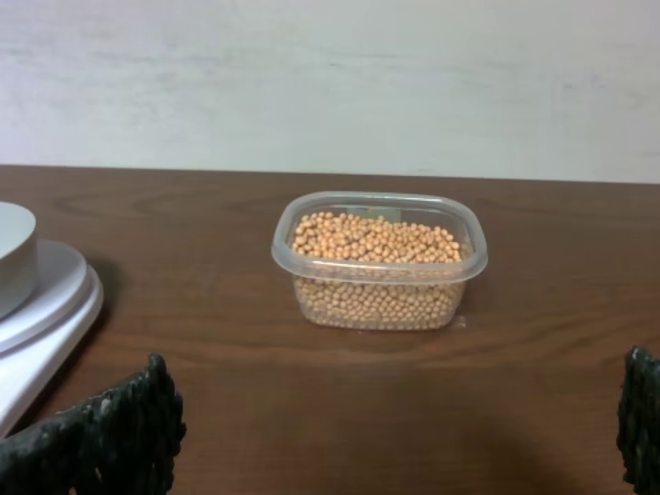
### Is the scale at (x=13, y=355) right of the gripper or left of it?
left

